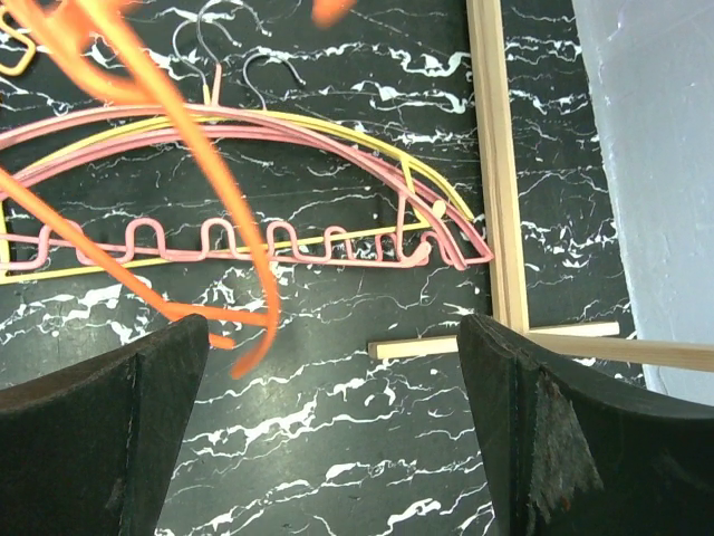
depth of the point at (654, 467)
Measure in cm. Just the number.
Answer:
5.6
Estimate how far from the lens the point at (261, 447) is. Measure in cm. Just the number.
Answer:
36.1
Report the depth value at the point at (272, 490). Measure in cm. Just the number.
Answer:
36.1
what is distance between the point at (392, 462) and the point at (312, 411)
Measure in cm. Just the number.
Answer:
8.8
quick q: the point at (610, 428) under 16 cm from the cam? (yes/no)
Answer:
Yes.
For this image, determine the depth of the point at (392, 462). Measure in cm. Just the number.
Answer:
39.3
